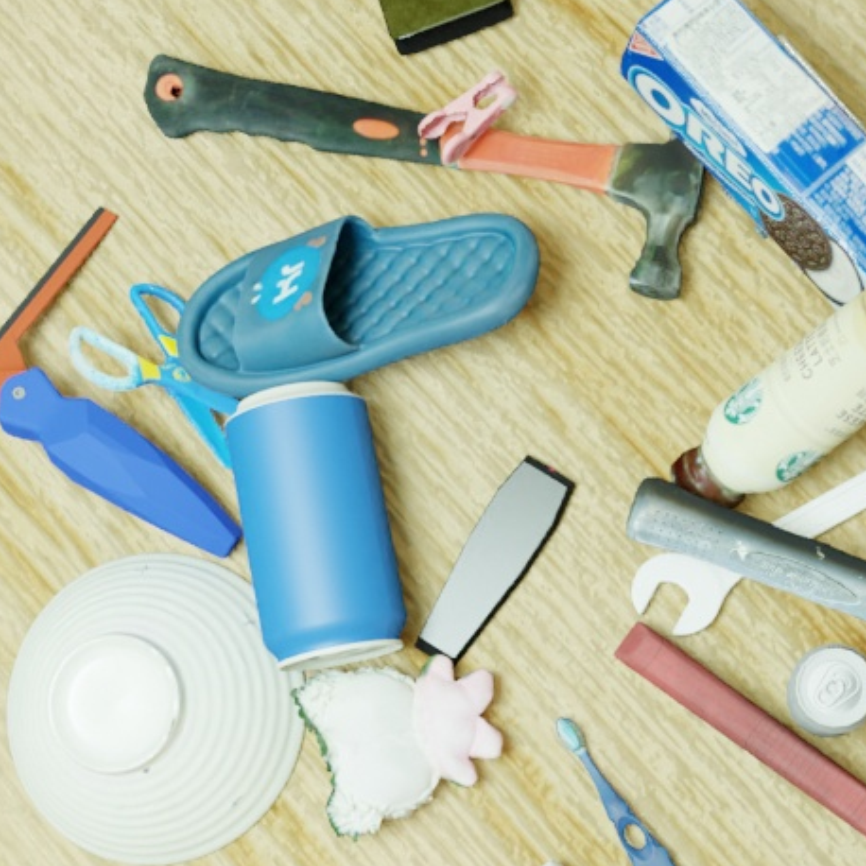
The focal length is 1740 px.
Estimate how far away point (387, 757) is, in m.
0.921
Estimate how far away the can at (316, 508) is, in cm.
94.2
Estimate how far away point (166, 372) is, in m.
0.964
